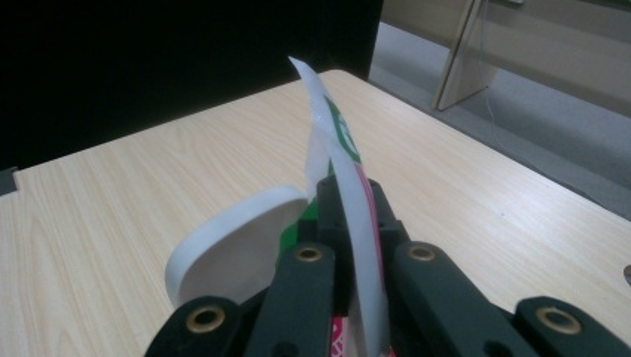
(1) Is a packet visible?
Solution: Yes.
